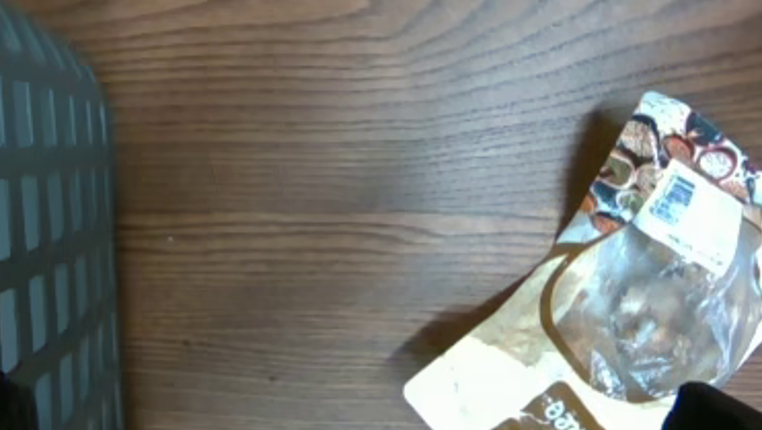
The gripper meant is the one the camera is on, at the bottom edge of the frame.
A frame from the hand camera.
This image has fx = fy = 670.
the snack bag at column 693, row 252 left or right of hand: Right.
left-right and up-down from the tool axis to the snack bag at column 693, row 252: Right: 17 cm and down: 10 cm.
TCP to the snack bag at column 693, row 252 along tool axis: 20 cm.
